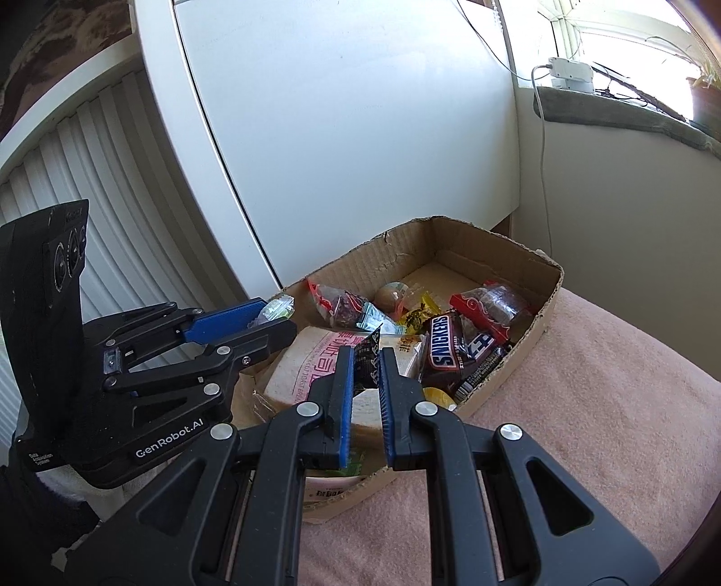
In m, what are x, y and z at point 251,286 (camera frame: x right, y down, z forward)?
(-0.124, 0.002, 0.297)

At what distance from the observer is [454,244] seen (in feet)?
0.930

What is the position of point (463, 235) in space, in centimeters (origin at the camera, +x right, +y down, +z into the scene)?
(10.3, -5.0, 26.7)

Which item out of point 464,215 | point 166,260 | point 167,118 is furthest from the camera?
point 464,215

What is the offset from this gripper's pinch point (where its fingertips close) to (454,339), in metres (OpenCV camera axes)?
(0.063, 0.001, 0.054)

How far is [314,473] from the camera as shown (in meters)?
0.158

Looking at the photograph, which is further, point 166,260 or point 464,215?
point 464,215

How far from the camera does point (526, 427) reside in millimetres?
153

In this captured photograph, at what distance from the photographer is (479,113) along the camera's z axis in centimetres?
41.2

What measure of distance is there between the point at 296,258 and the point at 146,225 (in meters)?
0.234

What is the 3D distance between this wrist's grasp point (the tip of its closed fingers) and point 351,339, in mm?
77

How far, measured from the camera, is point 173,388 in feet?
0.299

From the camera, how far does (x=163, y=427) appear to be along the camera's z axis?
0.221 feet

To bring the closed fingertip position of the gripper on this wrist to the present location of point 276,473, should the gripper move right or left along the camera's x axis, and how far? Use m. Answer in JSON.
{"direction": "left", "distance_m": 0.022}

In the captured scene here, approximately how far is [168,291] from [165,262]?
48 mm

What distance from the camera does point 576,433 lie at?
5.18 inches

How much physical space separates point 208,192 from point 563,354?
35.2 centimetres

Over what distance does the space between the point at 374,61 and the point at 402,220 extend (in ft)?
0.776

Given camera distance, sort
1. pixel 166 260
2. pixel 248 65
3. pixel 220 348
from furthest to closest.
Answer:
pixel 166 260, pixel 248 65, pixel 220 348

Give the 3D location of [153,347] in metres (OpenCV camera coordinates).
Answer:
(-0.116, 0.035, 0.121)

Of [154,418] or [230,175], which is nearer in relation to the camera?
[154,418]

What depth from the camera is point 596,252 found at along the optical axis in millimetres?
470

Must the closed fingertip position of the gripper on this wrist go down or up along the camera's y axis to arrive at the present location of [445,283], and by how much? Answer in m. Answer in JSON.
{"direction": "up", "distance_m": 0.038}

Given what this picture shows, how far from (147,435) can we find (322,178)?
0.984 ft

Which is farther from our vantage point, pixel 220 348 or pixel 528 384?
pixel 528 384

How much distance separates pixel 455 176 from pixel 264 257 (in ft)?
1.123

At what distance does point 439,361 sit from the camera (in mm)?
178
